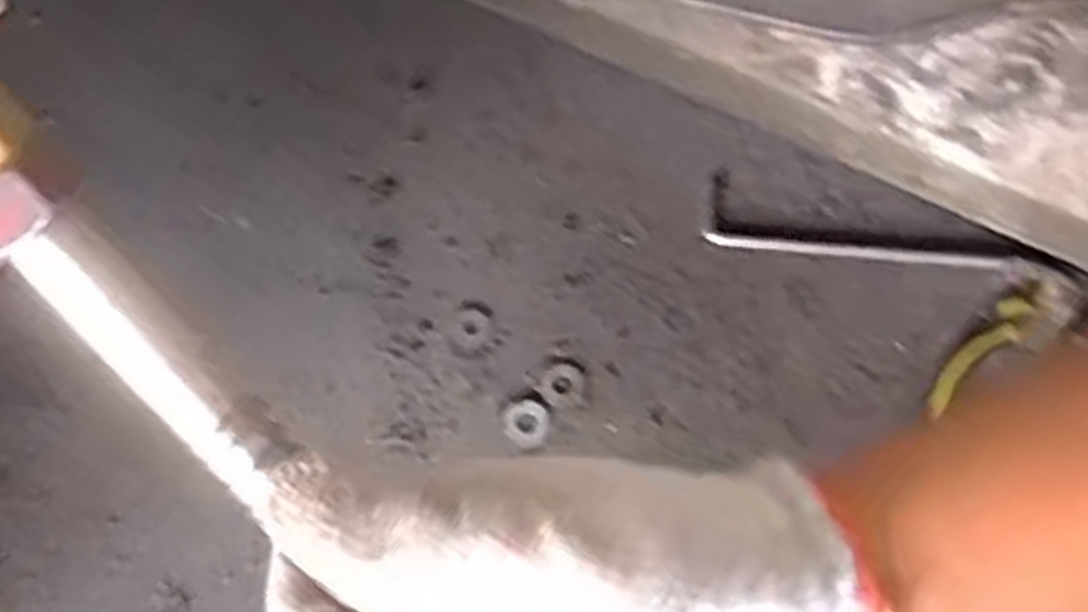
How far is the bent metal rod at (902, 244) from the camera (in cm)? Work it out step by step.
Edges: (709, 185), (1068, 274)
Real span ≈ 20.8 cm
Apparent span = √((1068 - 709)² + (274 - 185)²) = 370 px
Focal length ≈ 1190 px
Depth = focal length · real span / apparent span = 1190 · 20.8 / 370 = 66.9 cm
